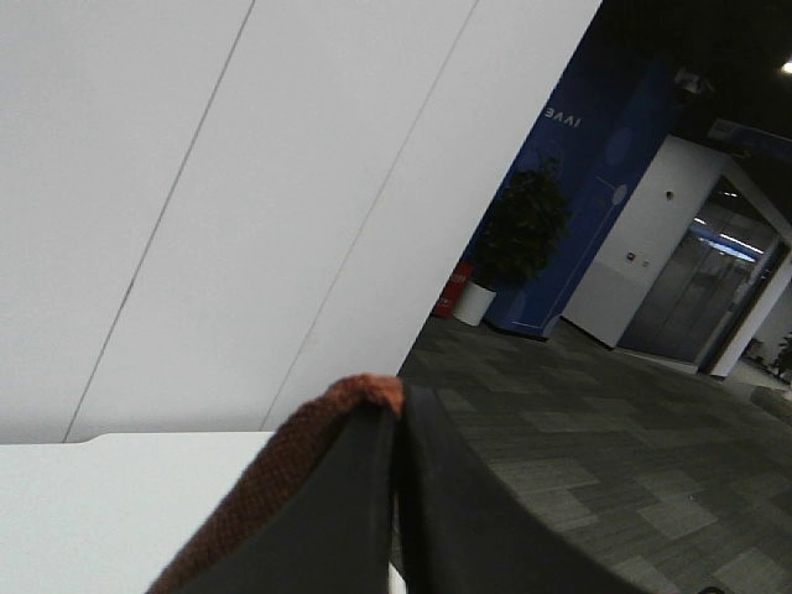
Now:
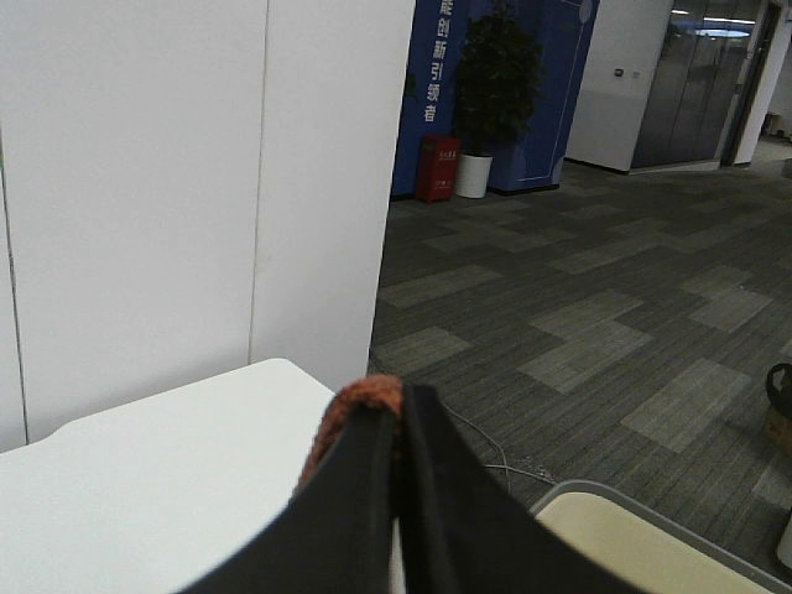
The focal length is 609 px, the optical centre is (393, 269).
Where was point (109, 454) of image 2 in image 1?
[136, 477]
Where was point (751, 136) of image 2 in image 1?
[733, 354]
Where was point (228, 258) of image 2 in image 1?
[285, 333]
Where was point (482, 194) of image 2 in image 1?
[476, 323]
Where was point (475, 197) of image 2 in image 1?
[469, 324]
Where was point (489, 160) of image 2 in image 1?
[493, 294]
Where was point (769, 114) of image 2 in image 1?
[754, 339]
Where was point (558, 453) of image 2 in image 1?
out of view
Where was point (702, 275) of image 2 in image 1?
[658, 473]
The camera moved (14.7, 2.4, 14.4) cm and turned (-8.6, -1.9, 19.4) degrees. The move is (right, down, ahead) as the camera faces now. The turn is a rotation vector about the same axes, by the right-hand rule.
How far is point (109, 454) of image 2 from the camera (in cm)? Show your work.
Match in image 1: (136, 477)
Lens distortion: small
With the camera's turn undone = (136, 477) rotated by (8.6, 1.9, -19.4) degrees = (234, 444)
Disparity in x = 234 - 109 = 125 px
Pixels from centre = 234 - 393 = -159 px
Depth = (focal length * move right - pixels from centre * move ahead) / disparity = (609 * 14.7 - (-159) * 14.4) / 125 = (8952.3 - (-2289.6)) / 125 = 11241.9 / 125 = 89.9 cm
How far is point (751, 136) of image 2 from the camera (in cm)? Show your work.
Match in image 1: (733, 354)
Lens distortion: small
With the camera's turn undone = (733, 354) rotated by (8.6, 1.9, -19.4) degrees = (755, 141)
Disparity in y = 141 - 136 = 5 px, too small to triangulate
Estimated depth ~ 825.2 cm
